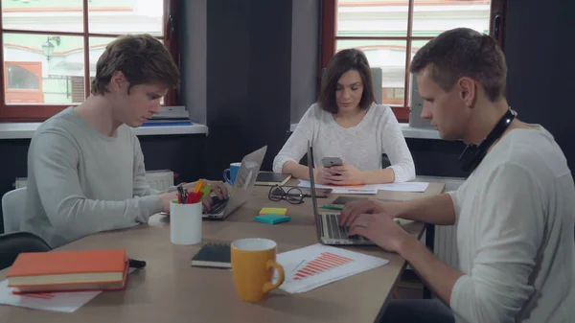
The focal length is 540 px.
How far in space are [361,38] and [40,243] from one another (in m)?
2.33

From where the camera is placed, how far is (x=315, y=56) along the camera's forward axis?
325cm

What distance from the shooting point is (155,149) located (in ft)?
9.52

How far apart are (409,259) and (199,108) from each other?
205 cm

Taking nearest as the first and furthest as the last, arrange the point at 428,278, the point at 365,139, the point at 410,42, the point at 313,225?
the point at 428,278 < the point at 313,225 < the point at 365,139 < the point at 410,42

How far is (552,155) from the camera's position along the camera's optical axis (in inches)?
41.9

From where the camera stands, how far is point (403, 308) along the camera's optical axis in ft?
4.78

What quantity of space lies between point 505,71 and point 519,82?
5.93 ft

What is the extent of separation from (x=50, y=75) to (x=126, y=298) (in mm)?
2261

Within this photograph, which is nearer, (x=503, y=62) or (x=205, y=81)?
(x=503, y=62)

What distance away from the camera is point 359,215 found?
1411 millimetres

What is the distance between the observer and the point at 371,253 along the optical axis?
4.15 feet

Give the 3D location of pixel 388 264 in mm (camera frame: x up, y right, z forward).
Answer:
(-225, 222, 1191)

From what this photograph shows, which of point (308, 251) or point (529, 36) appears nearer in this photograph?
point (308, 251)

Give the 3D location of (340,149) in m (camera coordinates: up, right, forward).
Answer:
(0.06, 0.26, 2.64)

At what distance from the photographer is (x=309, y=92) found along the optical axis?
323cm

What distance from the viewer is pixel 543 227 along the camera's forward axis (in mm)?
1006

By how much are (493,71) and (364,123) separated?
1.54 m

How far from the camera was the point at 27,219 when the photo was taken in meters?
1.60

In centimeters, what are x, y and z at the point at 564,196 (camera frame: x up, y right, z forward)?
(-7, 53, 104)

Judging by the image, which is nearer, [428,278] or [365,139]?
[428,278]

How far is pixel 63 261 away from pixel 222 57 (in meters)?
2.00

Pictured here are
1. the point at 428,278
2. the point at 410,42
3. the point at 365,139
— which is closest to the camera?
the point at 428,278
